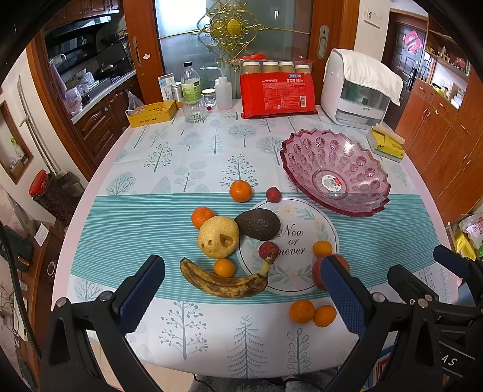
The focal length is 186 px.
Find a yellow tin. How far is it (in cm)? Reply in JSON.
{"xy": [152, 113], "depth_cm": 57.4}
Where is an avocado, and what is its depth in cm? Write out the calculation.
Location: (257, 224)
Edges: (236, 217), (279, 229)
Size in pixels = √((279 − 236)² + (229 − 217)²) = 45 px
Physical size ≈ 7.8 cm
Depth = focal length × physical size / size in pixels = 186 × 7.8 / 45 = 32.2 cm
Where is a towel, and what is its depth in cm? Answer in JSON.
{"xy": [366, 72], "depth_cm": 38.2}
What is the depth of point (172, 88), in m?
0.588
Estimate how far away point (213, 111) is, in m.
0.630
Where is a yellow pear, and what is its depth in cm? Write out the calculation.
Location: (217, 237)
Edges: (216, 259), (220, 216)
Size in pixels = √((220 − 216)² + (259 − 216)²) = 43 px
Physical size ≈ 7.0 cm
Depth = focal length × physical size / size in pixels = 186 × 7.0 / 43 = 30.3 cm
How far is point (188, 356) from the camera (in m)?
0.215
